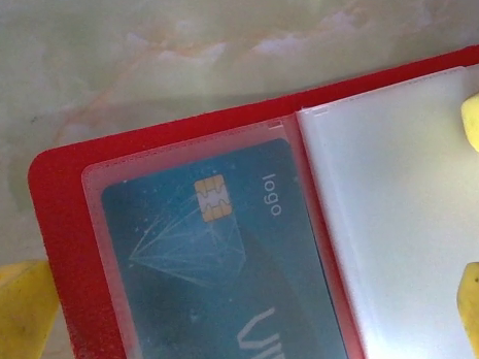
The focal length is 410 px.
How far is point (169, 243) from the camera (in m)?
0.102
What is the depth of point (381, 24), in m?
0.138
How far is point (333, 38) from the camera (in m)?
0.135
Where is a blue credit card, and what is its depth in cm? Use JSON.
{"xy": [212, 236], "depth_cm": 10.5}
